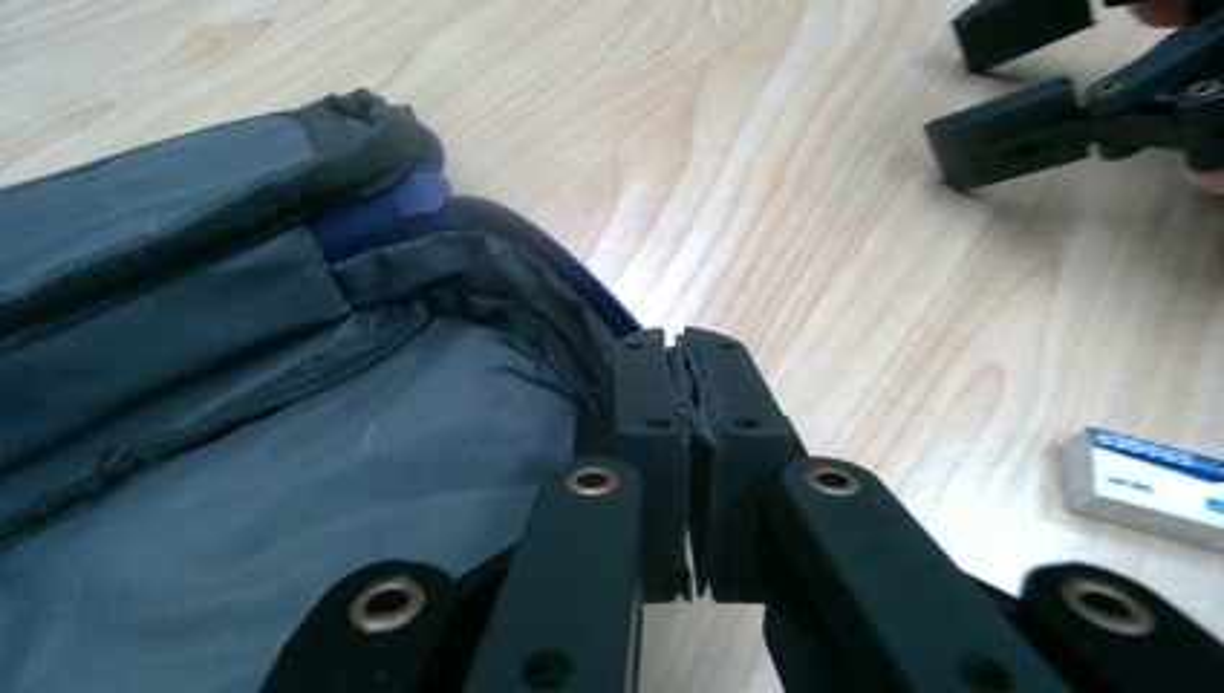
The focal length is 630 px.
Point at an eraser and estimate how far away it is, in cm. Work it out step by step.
Location: (1144, 483)
Edges: (1135, 525), (1158, 445)
Apparent span = sqrt((1158 - 1135)^2 + (525 - 445)^2) = 83 px
Real span ≈ 1.9 cm
Distance from the camera = focal length * real span / apparent span = 630 * 1.9 / 83 = 14.4 cm
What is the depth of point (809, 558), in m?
0.063
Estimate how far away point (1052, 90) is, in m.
0.172
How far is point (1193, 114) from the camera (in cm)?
15.0
